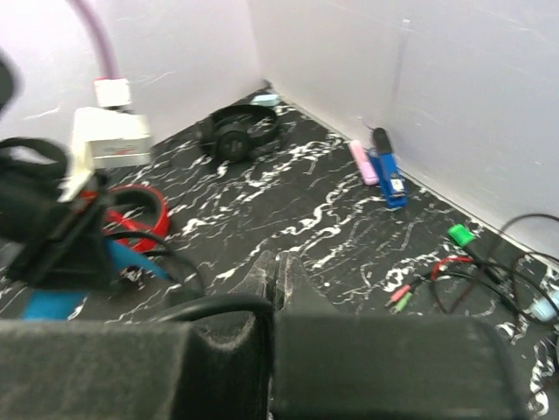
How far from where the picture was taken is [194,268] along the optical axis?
1.980 feet

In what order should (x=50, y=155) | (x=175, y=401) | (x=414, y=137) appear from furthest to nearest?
(x=414, y=137) > (x=50, y=155) > (x=175, y=401)

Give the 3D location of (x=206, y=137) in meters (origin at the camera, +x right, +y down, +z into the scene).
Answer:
(-0.139, -0.139, 0.739)

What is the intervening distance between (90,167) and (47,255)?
8.1cm

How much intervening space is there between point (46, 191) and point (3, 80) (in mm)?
86

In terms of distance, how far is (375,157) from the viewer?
0.706 m

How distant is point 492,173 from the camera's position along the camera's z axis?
56.1 centimetres

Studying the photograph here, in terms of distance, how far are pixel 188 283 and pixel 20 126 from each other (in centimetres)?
41.6

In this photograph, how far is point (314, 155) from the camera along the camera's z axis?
74.9cm

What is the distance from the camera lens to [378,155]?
665mm

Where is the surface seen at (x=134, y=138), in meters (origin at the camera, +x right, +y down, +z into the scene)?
(-0.101, -0.050, 0.271)

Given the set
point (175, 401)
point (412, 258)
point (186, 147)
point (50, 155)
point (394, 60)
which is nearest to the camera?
point (175, 401)

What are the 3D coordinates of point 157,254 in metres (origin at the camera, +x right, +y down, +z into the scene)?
(-0.199, 0.072, 0.631)

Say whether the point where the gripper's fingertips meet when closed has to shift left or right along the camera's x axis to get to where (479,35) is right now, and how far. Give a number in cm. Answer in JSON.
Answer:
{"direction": "right", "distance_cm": 25.9}

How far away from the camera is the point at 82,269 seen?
1.076 ft

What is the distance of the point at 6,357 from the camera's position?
0.106ft

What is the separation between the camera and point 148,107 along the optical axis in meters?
0.812

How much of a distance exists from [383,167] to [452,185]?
0.120 m

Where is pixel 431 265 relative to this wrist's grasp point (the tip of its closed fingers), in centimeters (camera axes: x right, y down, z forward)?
(22.9, 6.4, 40.7)

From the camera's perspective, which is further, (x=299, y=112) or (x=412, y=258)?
(x=299, y=112)

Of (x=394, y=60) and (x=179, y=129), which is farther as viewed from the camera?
(x=179, y=129)

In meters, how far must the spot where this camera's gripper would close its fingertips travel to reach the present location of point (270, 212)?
0.517

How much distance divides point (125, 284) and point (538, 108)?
2.088ft

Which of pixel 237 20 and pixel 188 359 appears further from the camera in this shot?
pixel 237 20

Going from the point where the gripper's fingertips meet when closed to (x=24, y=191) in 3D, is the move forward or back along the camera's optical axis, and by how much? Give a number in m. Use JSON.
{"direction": "forward", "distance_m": 0.125}

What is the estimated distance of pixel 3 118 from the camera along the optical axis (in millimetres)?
659
